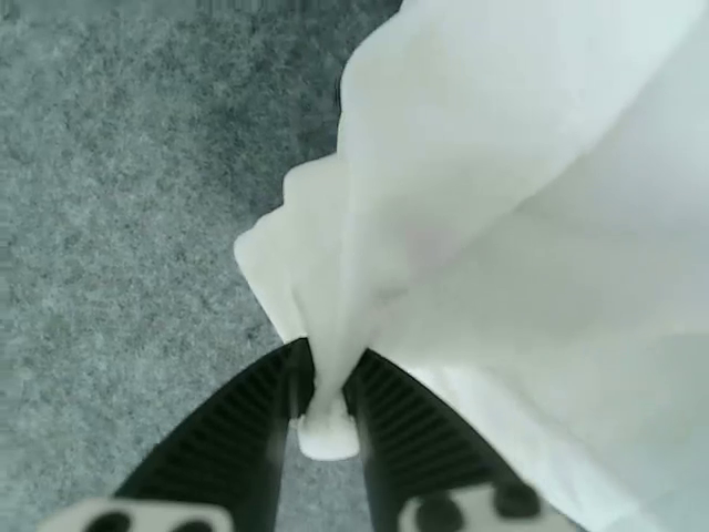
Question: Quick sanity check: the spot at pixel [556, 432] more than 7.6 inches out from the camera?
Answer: nope

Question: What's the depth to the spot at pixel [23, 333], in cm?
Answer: 18.0 centimetres

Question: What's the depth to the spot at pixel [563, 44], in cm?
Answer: 13.0 centimetres

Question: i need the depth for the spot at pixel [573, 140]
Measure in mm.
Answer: 136 millimetres

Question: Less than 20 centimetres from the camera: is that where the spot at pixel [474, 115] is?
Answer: yep

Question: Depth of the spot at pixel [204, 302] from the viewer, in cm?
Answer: 16.6 centimetres

